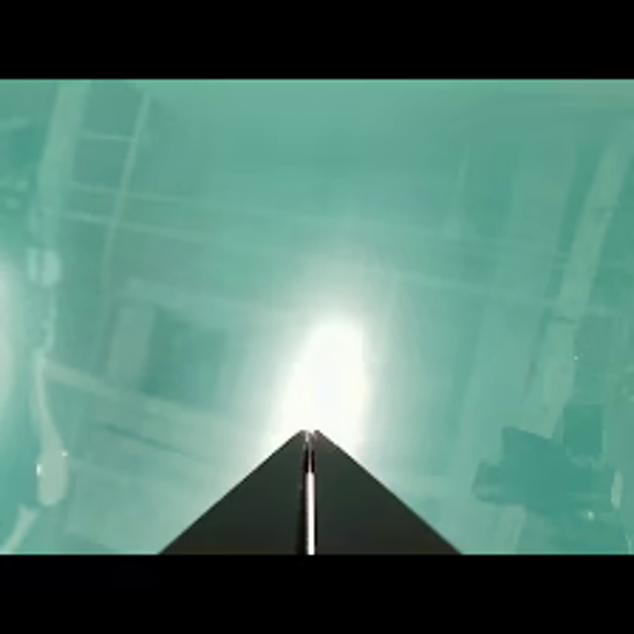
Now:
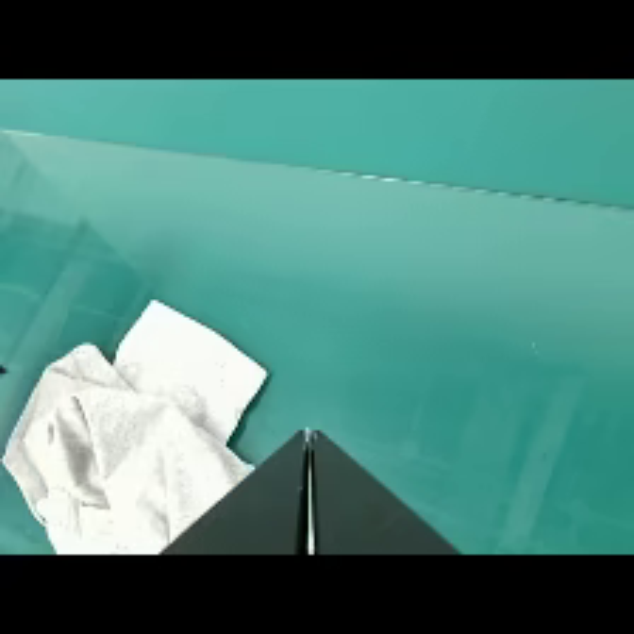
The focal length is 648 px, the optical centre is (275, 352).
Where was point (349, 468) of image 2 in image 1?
on the gripper
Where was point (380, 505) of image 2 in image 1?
on the gripper
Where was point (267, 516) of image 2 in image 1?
on the gripper
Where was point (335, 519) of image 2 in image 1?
on the gripper
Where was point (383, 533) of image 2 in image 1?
on the gripper
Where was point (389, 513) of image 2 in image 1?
on the gripper
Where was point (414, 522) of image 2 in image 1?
on the gripper
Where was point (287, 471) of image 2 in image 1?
on the gripper
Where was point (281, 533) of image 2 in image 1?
on the gripper
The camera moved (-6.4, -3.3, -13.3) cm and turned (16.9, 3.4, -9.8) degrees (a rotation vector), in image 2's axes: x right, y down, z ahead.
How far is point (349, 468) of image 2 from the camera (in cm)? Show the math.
Match in image 1: it moves with the camera, so can't triangulate
Depth ≈ 13.9 cm
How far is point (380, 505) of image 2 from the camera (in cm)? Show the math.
Match in image 1: it moves with the camera, so can't triangulate
Depth ≈ 12.0 cm
